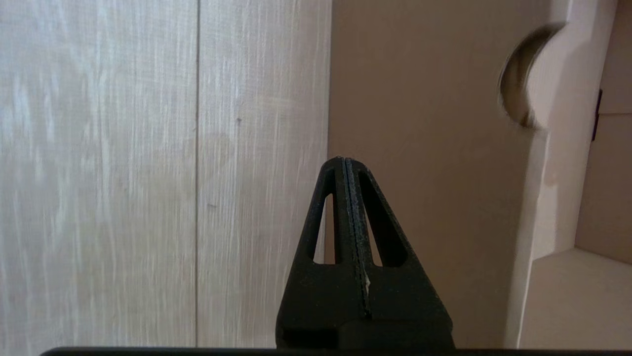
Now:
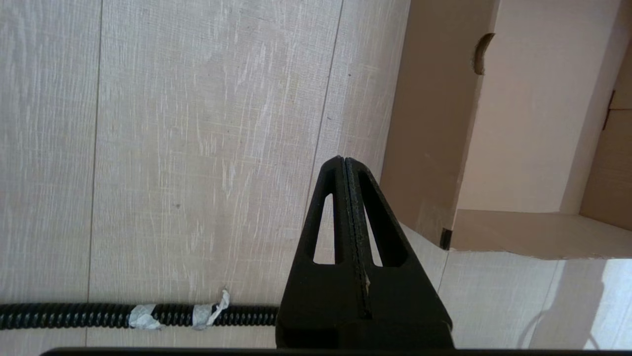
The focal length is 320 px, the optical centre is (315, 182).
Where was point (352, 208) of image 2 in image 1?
on the gripper
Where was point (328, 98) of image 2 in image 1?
[201, 169]
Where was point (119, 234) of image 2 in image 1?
out of view
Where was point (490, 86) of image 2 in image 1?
hidden
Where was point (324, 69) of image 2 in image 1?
[182, 117]
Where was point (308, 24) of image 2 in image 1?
[128, 29]
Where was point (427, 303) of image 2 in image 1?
on the gripper
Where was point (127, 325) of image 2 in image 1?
out of view
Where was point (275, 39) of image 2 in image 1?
[48, 67]
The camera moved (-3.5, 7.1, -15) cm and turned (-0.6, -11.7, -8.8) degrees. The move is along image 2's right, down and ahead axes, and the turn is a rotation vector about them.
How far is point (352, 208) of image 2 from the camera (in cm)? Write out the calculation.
In image 1: it moves with the camera, so can't triangulate
Depth ≈ 9.6 cm
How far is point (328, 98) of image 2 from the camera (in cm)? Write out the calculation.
In image 1: (201, 169)
Lens distortion: small
Corrected for the turn = (201, 169) rotated by (0.6, 11.7, 8.8) degrees = (274, 155)
Parallax in y = 155 - 98 = 57 px
Pixels from centre = 155 - 182 = -27 px
Depth = (focal length * move down - pixels from centre * move ahead) / parallax = (320 * 7.1 - (-27) * (-15)) / 57 = (2272 - 405) / 57 = 1867 / 57 = 32.8 cm
